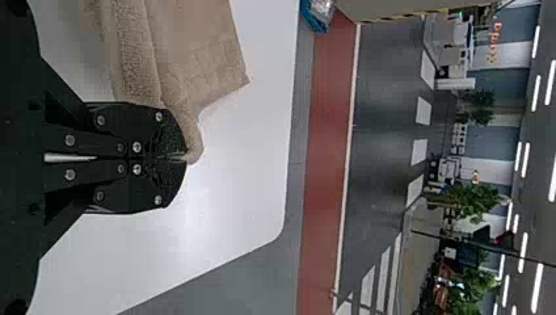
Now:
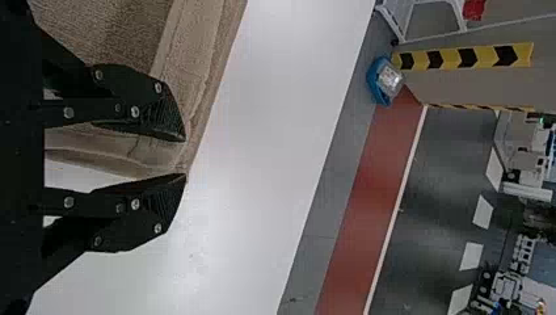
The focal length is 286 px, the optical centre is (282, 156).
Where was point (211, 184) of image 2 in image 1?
[232, 122]
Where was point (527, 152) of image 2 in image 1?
[452, 48]
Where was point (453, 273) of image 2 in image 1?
[406, 169]
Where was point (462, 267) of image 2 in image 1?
[412, 162]
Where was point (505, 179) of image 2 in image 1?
[438, 76]
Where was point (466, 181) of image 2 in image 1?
[405, 87]
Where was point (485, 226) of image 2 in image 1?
[427, 122]
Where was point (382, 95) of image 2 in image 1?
[317, 22]
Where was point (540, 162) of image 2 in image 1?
[463, 54]
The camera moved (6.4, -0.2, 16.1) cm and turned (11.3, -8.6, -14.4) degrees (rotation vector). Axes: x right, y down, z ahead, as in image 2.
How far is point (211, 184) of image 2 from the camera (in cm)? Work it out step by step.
In image 1: (232, 122)
Lens distortion: small
With the camera's turn undone = (232, 122) rotated by (-11.3, 8.6, 14.4) degrees = (278, 172)
Disparity in x = 278 - 211 = 67 px
Pixels from centre = 278 - 282 = -4 px
Depth = (focal length * move right - pixels from centre * move ahead) / disparity = (286 * 6.4 - (-4) * 16.1) / 67 = (1830.4 - (-64.4)) / 67 = 1894.8 / 67 = 28.3 cm
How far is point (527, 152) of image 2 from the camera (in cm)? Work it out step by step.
In image 1: (452, 48)
Lens distortion: small
With the camera's turn undone = (452, 48) rotated by (-11.3, 8.6, 14.4) degrees = (524, 153)
Disparity in x = 524 - 527 = -3 px, too small to triangulate
Depth by eye ≈ 633.2 cm
